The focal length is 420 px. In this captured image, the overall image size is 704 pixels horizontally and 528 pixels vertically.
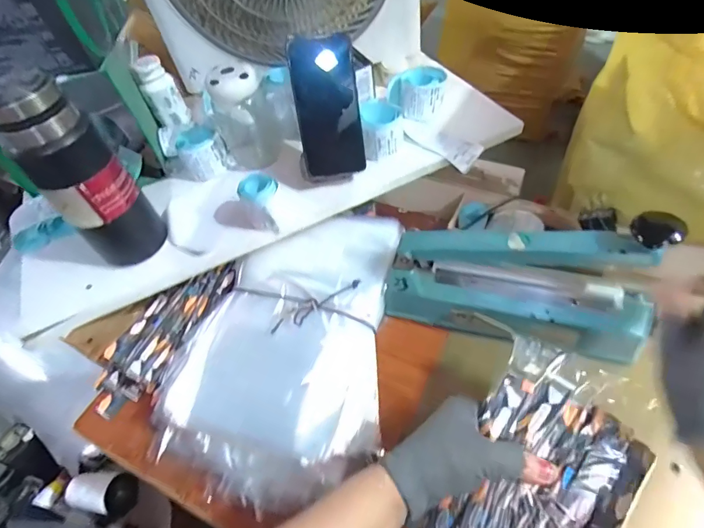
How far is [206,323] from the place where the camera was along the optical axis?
531 millimetres

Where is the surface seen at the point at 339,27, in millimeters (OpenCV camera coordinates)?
(-18, -369, 662)

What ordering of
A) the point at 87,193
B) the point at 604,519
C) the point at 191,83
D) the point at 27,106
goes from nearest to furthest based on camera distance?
the point at 604,519 → the point at 27,106 → the point at 87,193 → the point at 191,83

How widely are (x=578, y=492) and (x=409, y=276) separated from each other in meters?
0.277

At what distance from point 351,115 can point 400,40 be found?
0.235 metres

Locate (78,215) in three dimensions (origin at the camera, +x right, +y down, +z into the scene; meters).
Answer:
(-0.285, -0.050, 0.459)

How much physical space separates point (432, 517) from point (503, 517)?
0.185 ft

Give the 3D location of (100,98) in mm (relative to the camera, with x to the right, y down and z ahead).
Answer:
(-365, -241, 637)

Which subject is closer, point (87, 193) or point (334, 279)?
point (87, 193)

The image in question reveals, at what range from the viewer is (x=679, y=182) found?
1.487 feet

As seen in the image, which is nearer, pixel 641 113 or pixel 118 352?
pixel 641 113

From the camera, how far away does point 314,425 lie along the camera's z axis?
447mm

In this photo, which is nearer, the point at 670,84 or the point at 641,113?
the point at 670,84

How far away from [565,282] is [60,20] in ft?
2.031

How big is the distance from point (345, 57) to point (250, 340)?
0.351 m

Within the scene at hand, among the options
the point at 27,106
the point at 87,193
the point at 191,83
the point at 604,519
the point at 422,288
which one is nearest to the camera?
the point at 604,519

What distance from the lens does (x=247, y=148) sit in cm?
63.3

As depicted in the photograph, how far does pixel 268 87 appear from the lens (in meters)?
0.656

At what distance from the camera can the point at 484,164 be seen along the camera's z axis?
0.585 m

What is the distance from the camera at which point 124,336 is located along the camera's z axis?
541 mm

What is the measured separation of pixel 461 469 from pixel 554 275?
0.262 m

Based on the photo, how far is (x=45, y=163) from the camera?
41.5cm

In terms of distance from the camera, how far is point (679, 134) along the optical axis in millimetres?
423
